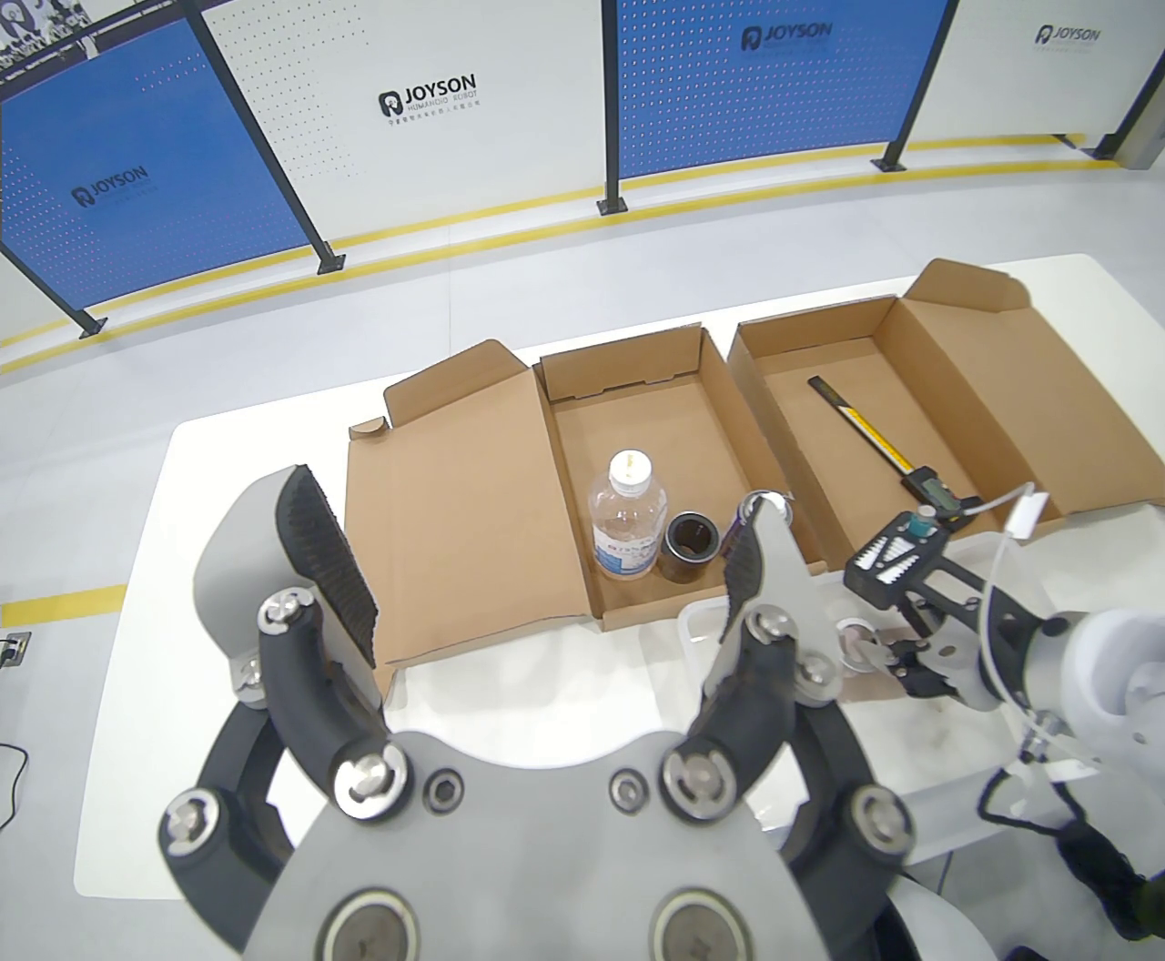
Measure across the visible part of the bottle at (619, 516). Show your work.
Physical size ≈ 6.2 cm
Edge pixels: (592, 520), (667, 509)
Size in the image = √((667 - 592)² + (520 - 509)²) = 76 px
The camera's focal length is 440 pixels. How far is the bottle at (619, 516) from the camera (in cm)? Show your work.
Depth = focal length × physical size / size in the image = 440 × 6.2 / 76 = 35.9 cm
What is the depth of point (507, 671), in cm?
43.3
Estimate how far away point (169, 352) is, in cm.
204.1
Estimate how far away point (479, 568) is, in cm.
44.0
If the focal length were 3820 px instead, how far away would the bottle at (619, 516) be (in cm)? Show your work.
Depth = focal length × physical size / size in the image = 3820 × 6.2 / 76 = 311.6 cm
